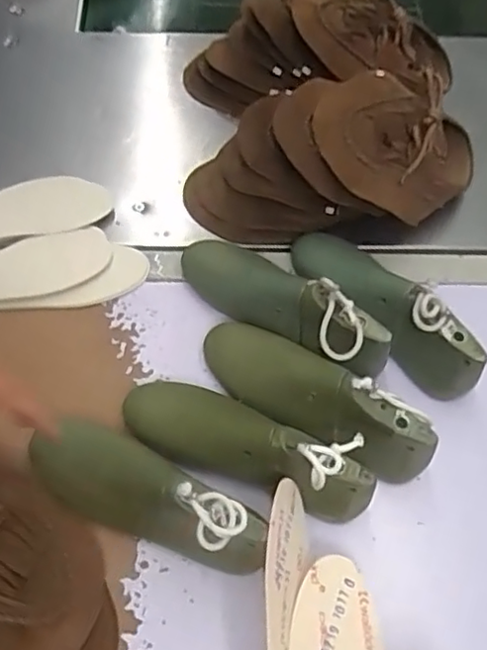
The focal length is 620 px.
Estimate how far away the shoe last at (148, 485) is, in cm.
54.8
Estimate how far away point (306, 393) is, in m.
0.564
